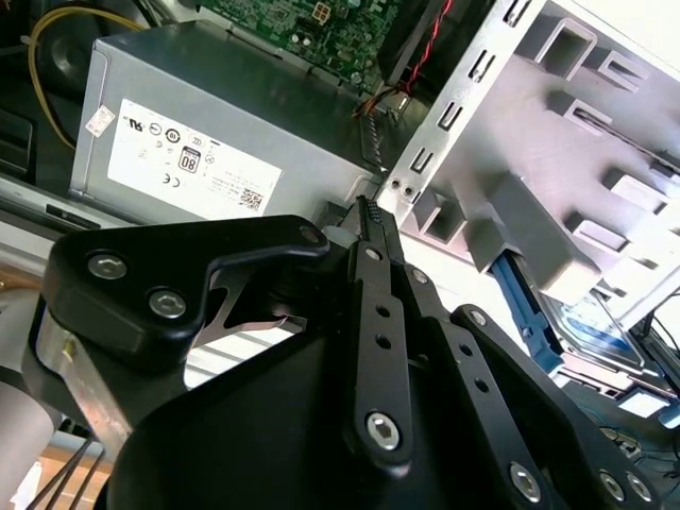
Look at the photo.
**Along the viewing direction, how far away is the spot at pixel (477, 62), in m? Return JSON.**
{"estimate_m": 0.161}

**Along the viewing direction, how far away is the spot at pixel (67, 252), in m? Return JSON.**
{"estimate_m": 0.074}

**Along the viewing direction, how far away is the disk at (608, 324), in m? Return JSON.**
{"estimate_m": 0.325}

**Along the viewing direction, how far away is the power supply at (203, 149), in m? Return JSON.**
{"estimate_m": 0.198}

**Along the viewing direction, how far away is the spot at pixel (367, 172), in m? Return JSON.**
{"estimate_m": 0.202}

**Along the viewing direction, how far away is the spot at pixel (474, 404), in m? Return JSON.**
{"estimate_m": 0.076}

